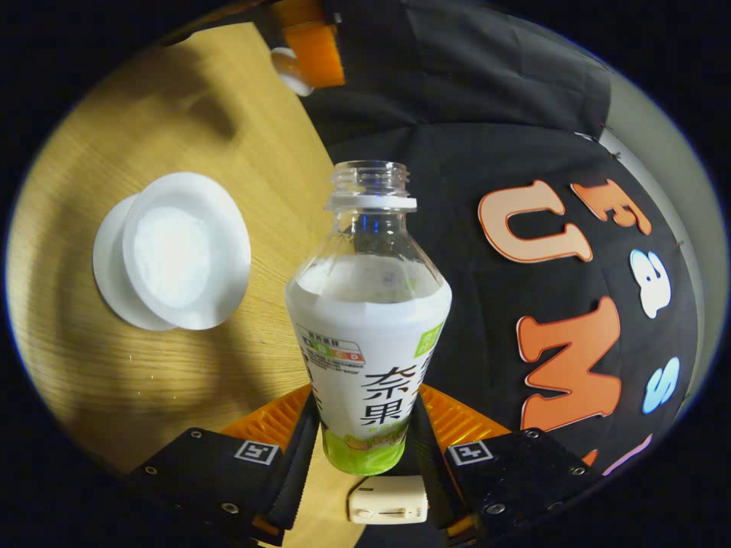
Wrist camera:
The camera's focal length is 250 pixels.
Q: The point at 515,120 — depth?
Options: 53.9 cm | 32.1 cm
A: 53.9 cm
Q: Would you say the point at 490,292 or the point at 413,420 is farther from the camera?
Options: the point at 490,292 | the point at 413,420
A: the point at 490,292
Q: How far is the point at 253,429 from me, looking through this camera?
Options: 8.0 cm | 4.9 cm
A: 8.0 cm
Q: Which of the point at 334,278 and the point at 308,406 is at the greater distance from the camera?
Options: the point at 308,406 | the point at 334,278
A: the point at 308,406
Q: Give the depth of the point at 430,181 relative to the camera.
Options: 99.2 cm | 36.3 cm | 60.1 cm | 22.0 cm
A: 60.1 cm
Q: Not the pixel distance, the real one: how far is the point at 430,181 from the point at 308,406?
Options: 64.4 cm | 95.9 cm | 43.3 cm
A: 64.4 cm
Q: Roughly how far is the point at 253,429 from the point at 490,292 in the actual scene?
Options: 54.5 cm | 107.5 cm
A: 54.5 cm
